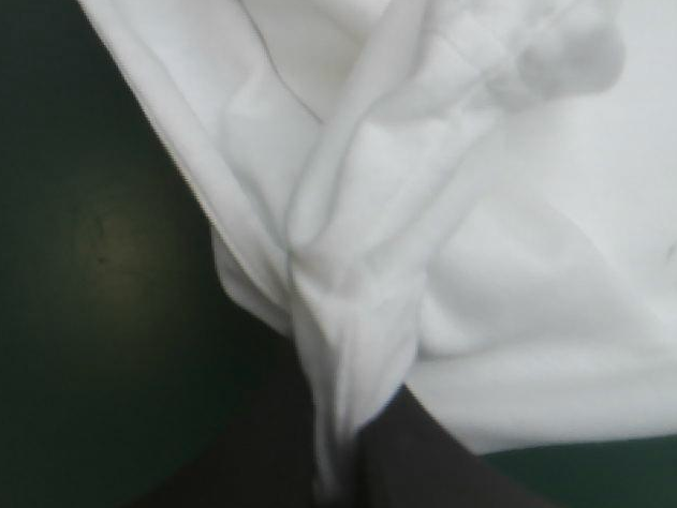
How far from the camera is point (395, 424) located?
3.14 inches

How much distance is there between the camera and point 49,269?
17.7cm

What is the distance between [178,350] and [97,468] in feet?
0.17

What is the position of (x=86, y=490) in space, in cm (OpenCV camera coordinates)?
(-8.9, 8.3, 19.3)

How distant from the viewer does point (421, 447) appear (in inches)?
2.91

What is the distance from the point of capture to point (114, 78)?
16.5cm

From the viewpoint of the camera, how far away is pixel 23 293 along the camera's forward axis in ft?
0.59

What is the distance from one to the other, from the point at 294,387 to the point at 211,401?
105 mm

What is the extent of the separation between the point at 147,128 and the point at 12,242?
0.06 meters

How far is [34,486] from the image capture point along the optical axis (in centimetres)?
19.2

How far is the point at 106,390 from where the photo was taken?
0.18 m

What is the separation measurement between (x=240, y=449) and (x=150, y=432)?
0.13m

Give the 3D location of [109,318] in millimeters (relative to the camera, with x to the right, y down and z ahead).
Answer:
(-77, 22, 180)

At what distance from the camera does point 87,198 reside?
0.17 meters

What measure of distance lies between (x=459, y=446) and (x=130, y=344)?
13.8 centimetres

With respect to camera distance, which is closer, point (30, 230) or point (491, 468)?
point (491, 468)

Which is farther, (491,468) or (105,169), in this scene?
(105,169)

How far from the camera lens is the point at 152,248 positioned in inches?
6.89

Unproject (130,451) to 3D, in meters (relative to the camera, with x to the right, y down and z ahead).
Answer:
(-0.072, 0.069, 0.189)

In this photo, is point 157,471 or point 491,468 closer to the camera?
point 491,468

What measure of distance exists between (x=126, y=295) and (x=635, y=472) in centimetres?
18.2
